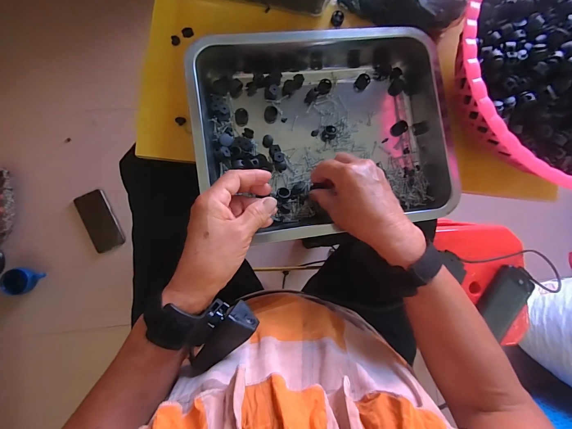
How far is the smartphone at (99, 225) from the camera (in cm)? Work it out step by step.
Edges: (87, 193), (113, 249)
True span across the view ≈ 16.4 cm
Span in pixels = √((113 − 87)² + (249 − 193)²) = 62 px
Focal length ≈ 300 px
Distance from the camera = focal length × true span / span in pixels = 300 × 16.4 / 62 = 79.4 cm
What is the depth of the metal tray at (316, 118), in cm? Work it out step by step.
Edges: (192, 137), (450, 138)
True span across the view ≈ 32.6 cm
Span in pixels = √((450 − 192)² + (138 − 137)²) = 258 px
Distance from the camera = focal length × true span / span in pixels = 300 × 32.6 / 258 = 37.9 cm
